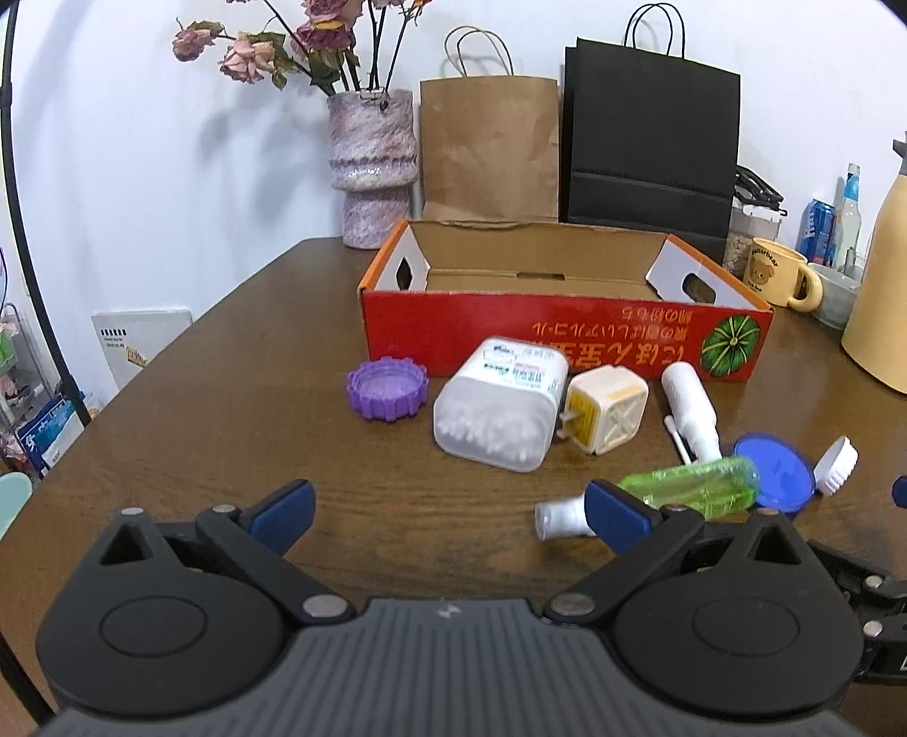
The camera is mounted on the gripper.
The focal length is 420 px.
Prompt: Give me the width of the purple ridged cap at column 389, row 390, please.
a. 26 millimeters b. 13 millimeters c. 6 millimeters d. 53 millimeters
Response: d

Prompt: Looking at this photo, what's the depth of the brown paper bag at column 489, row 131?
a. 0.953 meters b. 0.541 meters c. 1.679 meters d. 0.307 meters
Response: b

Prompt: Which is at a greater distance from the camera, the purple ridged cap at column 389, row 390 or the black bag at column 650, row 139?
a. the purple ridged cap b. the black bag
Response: b

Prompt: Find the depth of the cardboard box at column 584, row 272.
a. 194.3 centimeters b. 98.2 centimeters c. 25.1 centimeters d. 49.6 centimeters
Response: d

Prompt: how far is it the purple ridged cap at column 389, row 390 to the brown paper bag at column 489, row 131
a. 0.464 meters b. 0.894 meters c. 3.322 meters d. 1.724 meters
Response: a

